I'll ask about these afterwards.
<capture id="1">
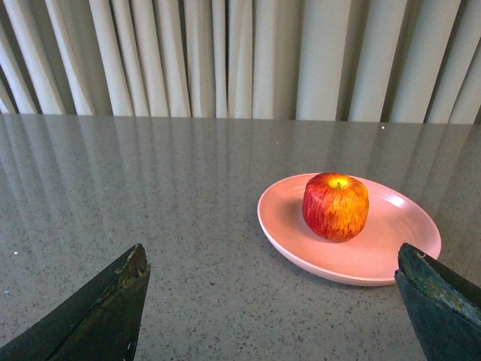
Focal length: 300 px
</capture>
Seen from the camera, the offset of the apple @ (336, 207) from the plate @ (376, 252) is 50 millimeters to the left, 50 millimeters up and 22 millimeters back.
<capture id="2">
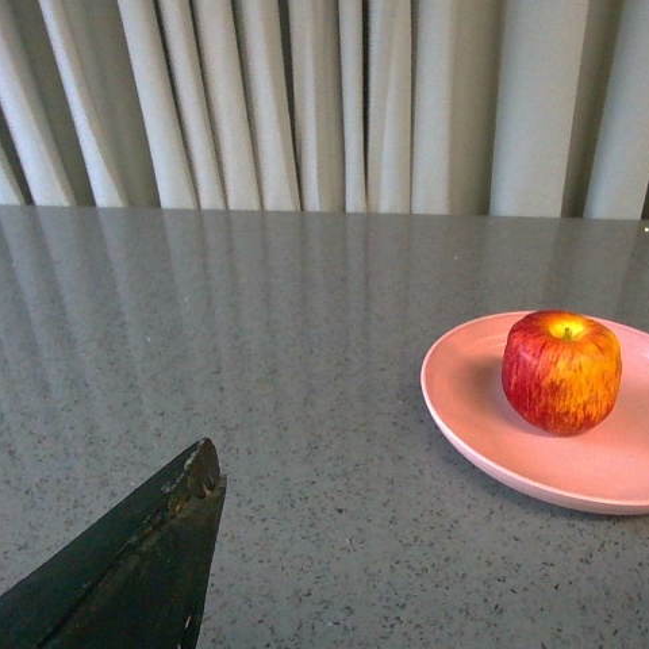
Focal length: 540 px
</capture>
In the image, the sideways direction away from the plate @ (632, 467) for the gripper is left.
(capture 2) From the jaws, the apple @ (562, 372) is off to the right as seen in the photo.
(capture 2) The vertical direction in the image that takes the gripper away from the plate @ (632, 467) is up.
